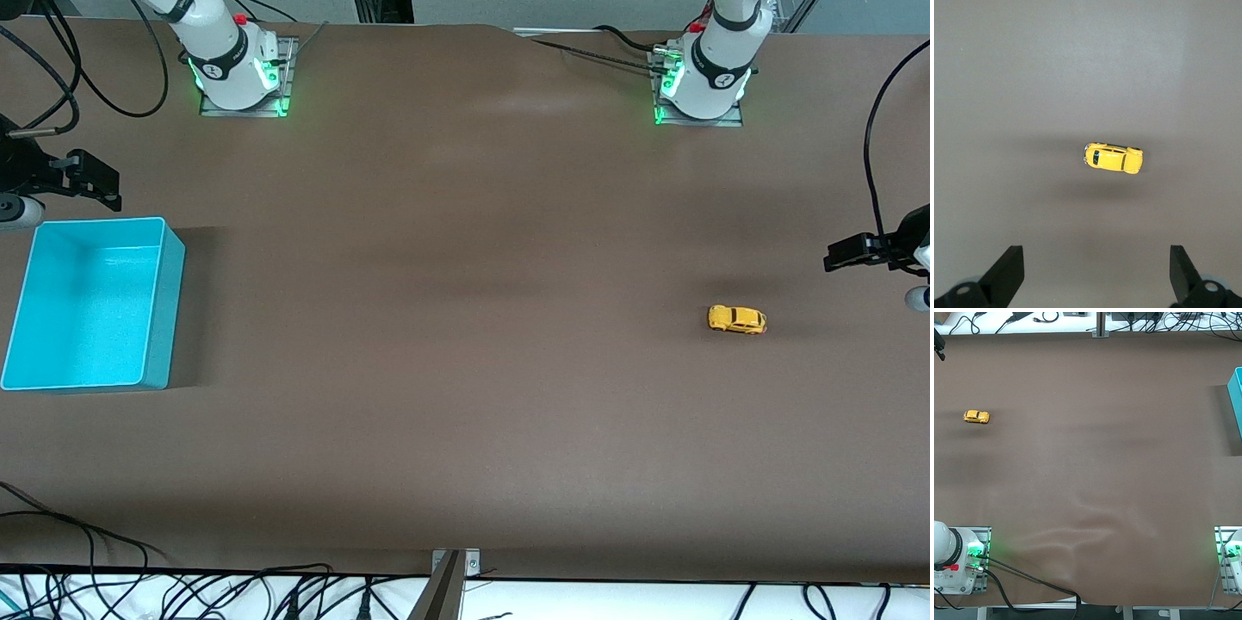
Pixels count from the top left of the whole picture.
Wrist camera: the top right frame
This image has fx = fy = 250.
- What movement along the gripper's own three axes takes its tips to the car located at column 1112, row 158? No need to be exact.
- 0.01 m right; 0.03 m up; 0.28 m forward.
